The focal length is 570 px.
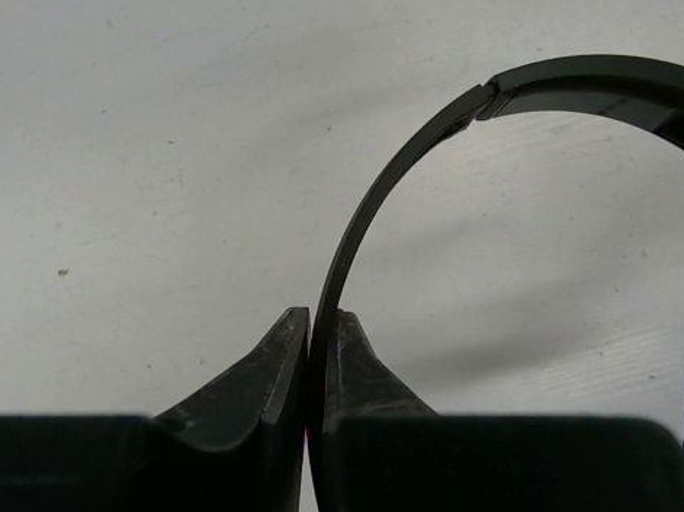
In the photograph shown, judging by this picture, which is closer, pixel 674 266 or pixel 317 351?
pixel 317 351

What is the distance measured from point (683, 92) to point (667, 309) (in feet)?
0.668

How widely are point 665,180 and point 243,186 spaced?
0.229m

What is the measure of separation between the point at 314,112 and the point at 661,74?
219 mm

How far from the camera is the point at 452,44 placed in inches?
12.22

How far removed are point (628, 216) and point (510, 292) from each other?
2.85 inches

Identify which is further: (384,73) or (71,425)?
(384,73)

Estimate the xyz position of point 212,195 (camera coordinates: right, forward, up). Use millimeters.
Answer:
(-76, 335, 36)

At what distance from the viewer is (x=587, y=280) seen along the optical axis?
0.993 ft

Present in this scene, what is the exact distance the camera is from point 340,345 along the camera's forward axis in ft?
0.370

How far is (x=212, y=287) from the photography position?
0.336 meters

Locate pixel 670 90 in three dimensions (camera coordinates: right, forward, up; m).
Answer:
(0.075, 0.129, 0.038)

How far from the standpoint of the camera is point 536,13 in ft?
0.993

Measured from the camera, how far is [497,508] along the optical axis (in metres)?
0.030

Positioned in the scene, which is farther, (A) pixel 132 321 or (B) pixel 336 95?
(A) pixel 132 321

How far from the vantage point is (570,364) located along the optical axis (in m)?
0.305

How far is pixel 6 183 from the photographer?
356mm
